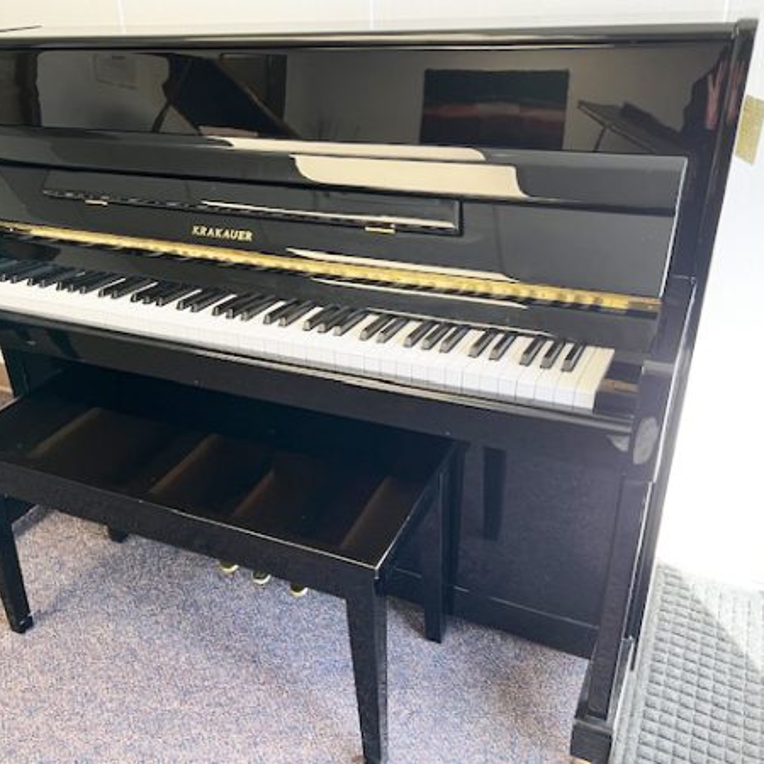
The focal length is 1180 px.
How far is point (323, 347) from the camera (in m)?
1.80
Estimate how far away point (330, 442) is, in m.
2.06
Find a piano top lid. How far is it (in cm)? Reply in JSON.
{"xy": [328, 39], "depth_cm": 187.9}
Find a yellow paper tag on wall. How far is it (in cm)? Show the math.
Position in the image: (749, 129)
Endpoints: (744, 160), (756, 99)
Size in pixels = sqrt((756 - 744)**2 + (160 - 99)**2) = 62 px
Real size ~ 9.9 cm
Distance = focal length * real size / size in pixels = 1180 * 9.9 / 62 = 188.4 cm
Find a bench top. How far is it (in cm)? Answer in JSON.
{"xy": [219, 459], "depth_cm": 203.8}
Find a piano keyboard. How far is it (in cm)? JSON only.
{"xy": [289, 330], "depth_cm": 186.2}
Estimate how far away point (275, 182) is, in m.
1.93
